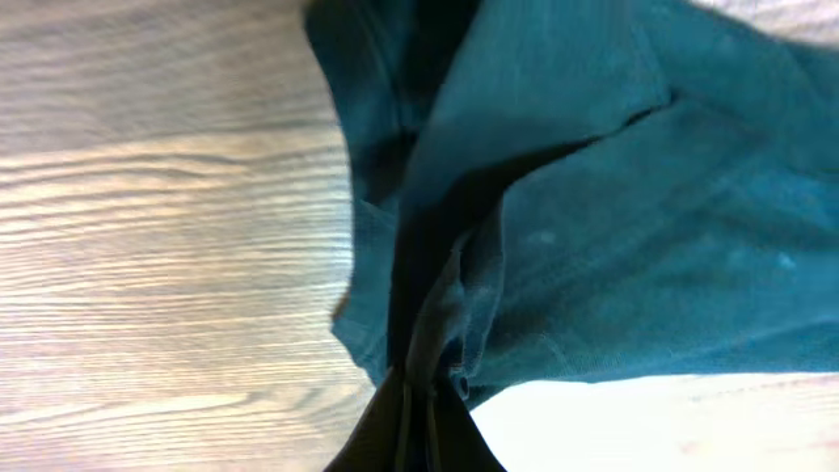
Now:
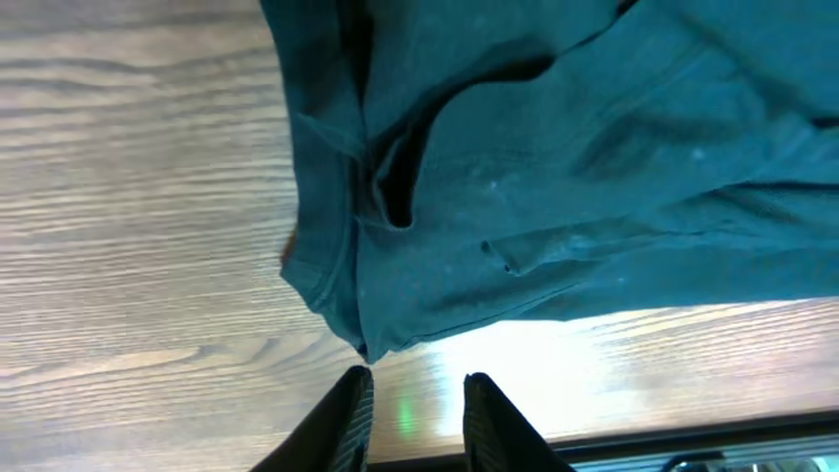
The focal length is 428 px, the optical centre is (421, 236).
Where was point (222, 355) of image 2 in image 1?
[268, 402]
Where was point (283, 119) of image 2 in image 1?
[346, 201]
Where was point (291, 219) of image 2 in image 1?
[344, 283]
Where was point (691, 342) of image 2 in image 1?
[720, 409]
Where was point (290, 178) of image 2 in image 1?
[347, 248]
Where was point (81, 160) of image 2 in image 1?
[176, 230]
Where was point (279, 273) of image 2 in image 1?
[329, 329]
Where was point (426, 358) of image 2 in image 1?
hidden
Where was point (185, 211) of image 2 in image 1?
[254, 273]
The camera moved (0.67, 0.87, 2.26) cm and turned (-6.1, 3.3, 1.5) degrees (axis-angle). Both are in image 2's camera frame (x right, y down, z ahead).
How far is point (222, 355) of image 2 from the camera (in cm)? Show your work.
Same point in image 1: (268, 402)
Lens distortion: small
Corrected for the turn = (268, 402) rotated by (6.1, -3.3, -1.5) degrees = (249, 359)
Parallax in x = 249 - 222 = 27 px
Pixels from centre = 249 - 421 = -172 px
Depth = (focal length * move right - pixels from centre * move ahead) / parallax = (428 * 0.67 - (-172) * 2.26) / 27 = (286.76 - (-388.72)) / 27 = 675.48 / 27 = 25.0 cm
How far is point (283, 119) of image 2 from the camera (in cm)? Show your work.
Same point in image 1: (346, 201)
Lens distortion: small
Corrected for the turn = (346, 201) rotated by (6.1, -3.3, -1.5) degrees = (317, 156)
Parallax in y = 156 - 119 = 37 px
Pixels from centre = 156 - 236 = -80 px
Depth = (focal length * move down - pixels from centre * move ahead) / parallax = (428 * 0.87 - (-80) * 2.26) / 37 = (372.36 - (-180.8)) / 37 = 553.16 / 37 = 15.0 cm
